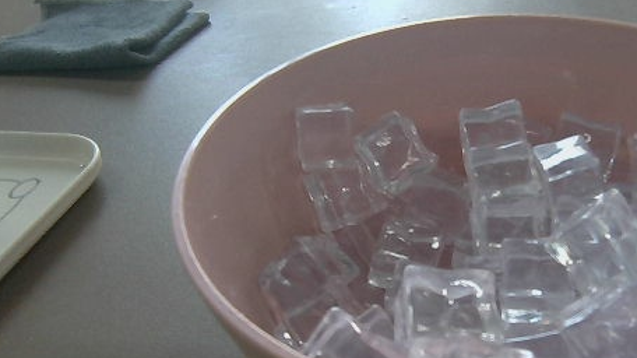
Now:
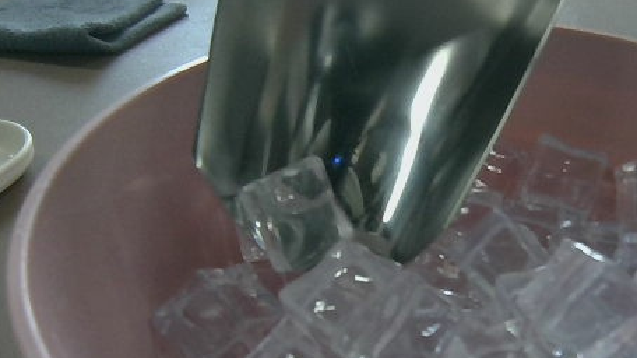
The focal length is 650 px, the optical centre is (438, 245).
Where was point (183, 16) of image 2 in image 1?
[207, 24]
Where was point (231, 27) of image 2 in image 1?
moved
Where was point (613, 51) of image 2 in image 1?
[608, 34]
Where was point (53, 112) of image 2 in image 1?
[108, 123]
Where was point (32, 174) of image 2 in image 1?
[103, 179]
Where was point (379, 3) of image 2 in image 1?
moved
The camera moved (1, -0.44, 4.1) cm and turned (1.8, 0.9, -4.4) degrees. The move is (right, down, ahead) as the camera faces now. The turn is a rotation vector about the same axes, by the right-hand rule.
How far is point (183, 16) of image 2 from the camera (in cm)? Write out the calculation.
Same point in image 1: (207, 24)
Lens distortion: small
With the camera's turn undone = (207, 24) rotated by (-1.8, -0.9, 4.4) degrees = (215, 28)
Disparity in x = 215 - 183 = 32 px
Pixels from centre = 215 - 438 = -223 px
Depth = (focal length * move right - pixels from centre * move ahead) / disparity = (650 * 1 - (-223) * 4.1) / 32 = (650 - (-914.3)) / 32 = 1564.3 / 32 = 48.9 cm
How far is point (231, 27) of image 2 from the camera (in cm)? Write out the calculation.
Same point in image 1: it moved, so can't triangulate
Depth by eye ≈ 17.8 cm
